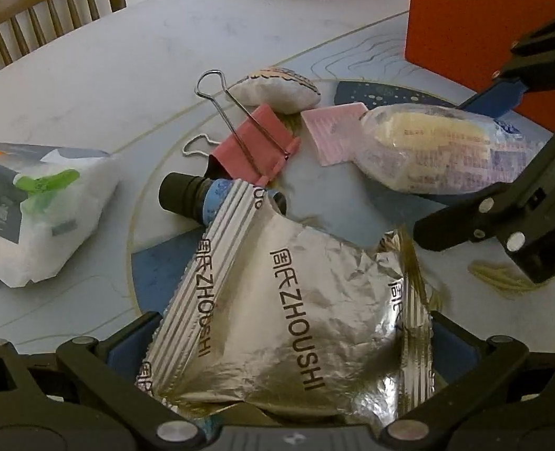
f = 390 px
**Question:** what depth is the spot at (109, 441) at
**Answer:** 54 mm

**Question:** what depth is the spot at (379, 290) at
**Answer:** 127 mm

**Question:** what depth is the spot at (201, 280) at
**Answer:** 130 mm

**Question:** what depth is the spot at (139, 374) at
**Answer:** 110 mm

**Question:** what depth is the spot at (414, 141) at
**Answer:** 161 mm

